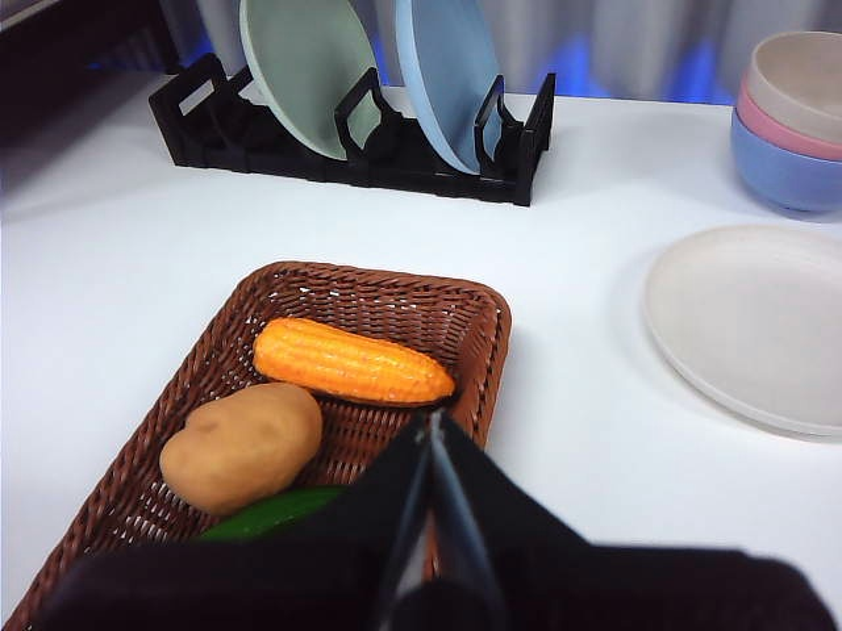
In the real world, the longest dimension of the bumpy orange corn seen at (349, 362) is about 13.3 cm.
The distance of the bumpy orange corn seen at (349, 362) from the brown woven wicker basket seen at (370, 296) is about 6.5 cm.
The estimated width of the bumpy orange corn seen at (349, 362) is 4.2 cm.
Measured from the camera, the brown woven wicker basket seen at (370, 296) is 42.2 cm away.
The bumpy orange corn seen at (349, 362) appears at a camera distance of 37.4 cm.
